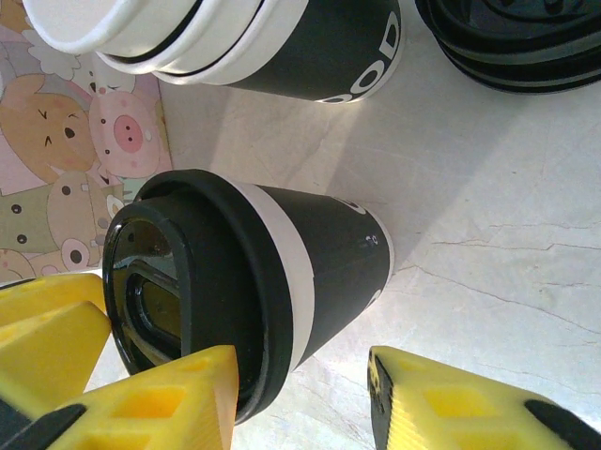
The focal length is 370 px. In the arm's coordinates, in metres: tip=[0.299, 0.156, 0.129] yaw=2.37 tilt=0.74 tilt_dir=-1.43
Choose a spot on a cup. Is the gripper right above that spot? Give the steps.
Cup: pixel (310, 262)
Where the gripper would land: (436, 286)
Gap right in the picture ~ -0.017 m
Gap up in the picture ~ 0.021 m
Picture right, in the arm's axes = (cos(yaw), sin(yaw)) = (cos(2.37), sin(2.37)) = (-0.717, 0.697)
Picture up, in the arm's axes = (-sin(yaw), cos(yaw)) = (-0.697, -0.717)
Move = gap right * picture right + gap up * picture up = -0.017 * (-0.717, 0.697) + 0.021 * (-0.697, -0.717) = (-0.002, -0.027) m
Goal = tip + move = (0.299, 0.156) + (-0.002, -0.027) = (0.297, 0.129) m
Length of the move = sqrt((-0.002)**2 + (-0.027)**2) = 0.027 m
Lined up (within 0.02 m)? 0.027 >= 0.02, so no
